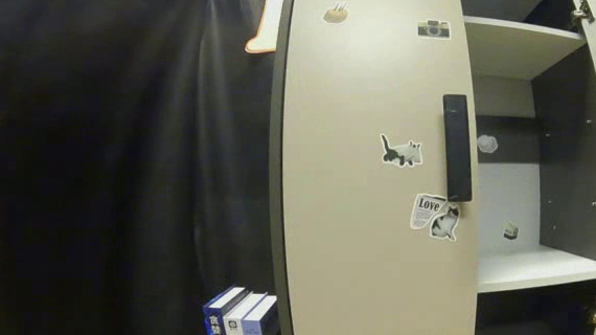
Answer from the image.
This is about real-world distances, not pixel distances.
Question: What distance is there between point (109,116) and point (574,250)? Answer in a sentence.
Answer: The direct distance between point (109,116) and point (574,250) works out to 914 mm.

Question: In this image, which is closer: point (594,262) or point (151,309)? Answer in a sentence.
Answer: Comparing point (594,262) with point (151,309), the nearer to the camera is point (594,262).

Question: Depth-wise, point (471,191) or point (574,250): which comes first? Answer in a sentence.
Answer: Checking point (471,191) against point (574,250), the one with less depth is point (471,191).

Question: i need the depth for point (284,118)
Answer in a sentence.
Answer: Along the camera's viewing axis, point (284,118) is 415 mm out.

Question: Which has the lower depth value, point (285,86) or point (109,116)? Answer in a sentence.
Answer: Between point (285,86) and point (109,116), the one that comes first in depth is point (285,86).

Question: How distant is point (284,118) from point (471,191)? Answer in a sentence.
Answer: The direct distance between point (471,191) and point (284,118) works out to 242 mm.

